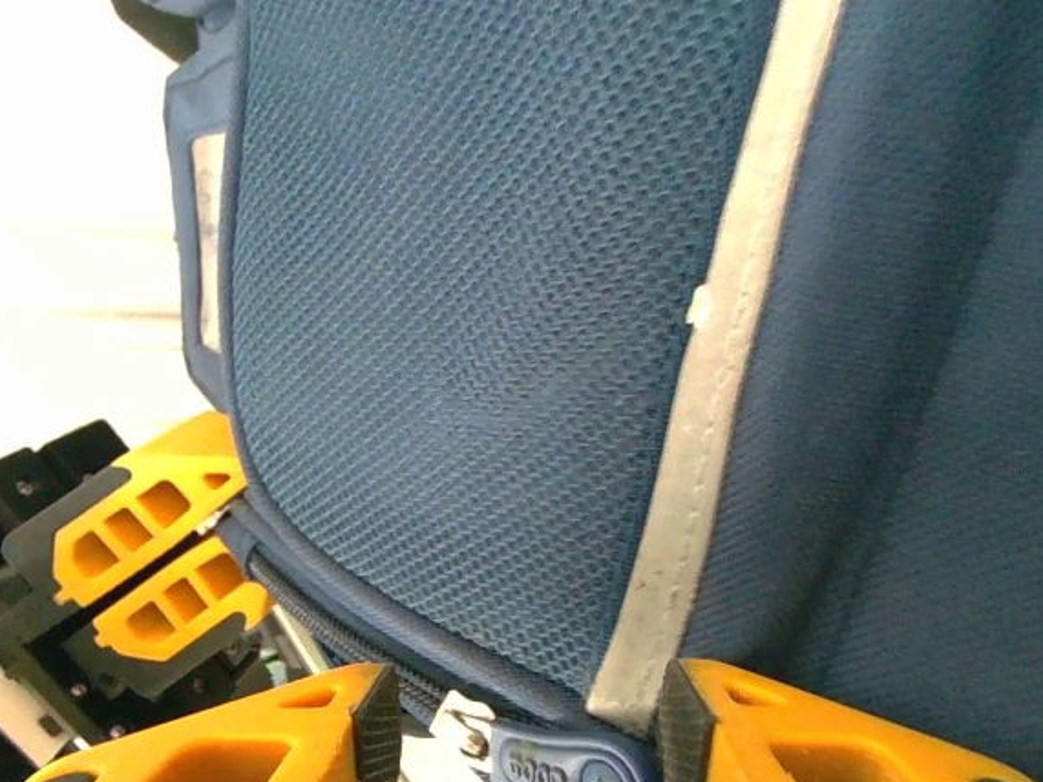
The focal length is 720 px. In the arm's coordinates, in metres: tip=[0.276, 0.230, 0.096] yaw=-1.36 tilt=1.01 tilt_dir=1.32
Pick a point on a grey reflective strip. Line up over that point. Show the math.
Grey reflective strip: pixel (727, 302)
Going straight down, the gripper lands at: (597, 690)
Gap right in the picture ≈ 0.021 m
Gap up in the picture ≈ 0.052 m
Picture right, in the arm's axes = (cos(yaw), sin(yaw)) = (cos(-1.36), sin(-1.36)) = (0.209, -0.978)
Picture up, in the arm's axes = (-sin(yaw), cos(yaw)) = (0.978, 0.209)
Move = gap right × picture right + gap up × picture up = 0.021 × (0.209, -0.978) + 0.052 × (0.978, 0.209) = (0.055, -0.010) m
Goal = tip + move = (0.276, 0.230) + (0.055, -0.010) = (0.331, 0.220) m
Length of the move = √(0.055² + (-0.010)²) = 0.056 m
Lined up before the move (within 0.02 m)? 0.056 ≥ 0.02, so no
